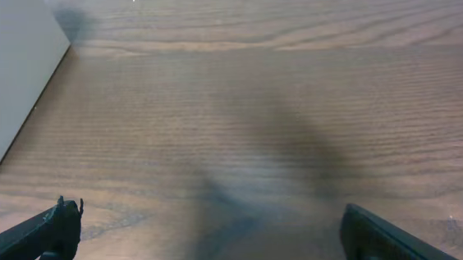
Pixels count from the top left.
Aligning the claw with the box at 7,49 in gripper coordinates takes 18 cm left and 4 cm up.
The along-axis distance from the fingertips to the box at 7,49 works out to 17 cm.
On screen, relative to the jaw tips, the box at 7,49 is higher.
